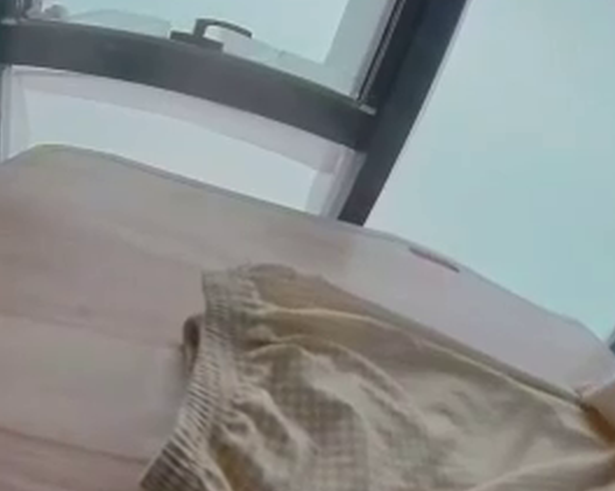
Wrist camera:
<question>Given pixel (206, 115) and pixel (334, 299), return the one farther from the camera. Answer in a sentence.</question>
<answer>Of pixel (206, 115) and pixel (334, 299), the camera is farther from pixel (206, 115).</answer>
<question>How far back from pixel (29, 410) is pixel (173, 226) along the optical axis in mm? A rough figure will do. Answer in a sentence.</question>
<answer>The additional distance from the camera to pixel (173, 226), beyond pixel (29, 410), is 232 mm.</answer>
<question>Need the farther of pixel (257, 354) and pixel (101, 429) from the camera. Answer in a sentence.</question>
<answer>Between pixel (101, 429) and pixel (257, 354), the one that lies farther from the camera is pixel (257, 354).</answer>
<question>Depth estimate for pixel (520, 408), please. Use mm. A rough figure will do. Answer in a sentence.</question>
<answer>Seen from the camera, pixel (520, 408) lies at a depth of 291 mm.</answer>
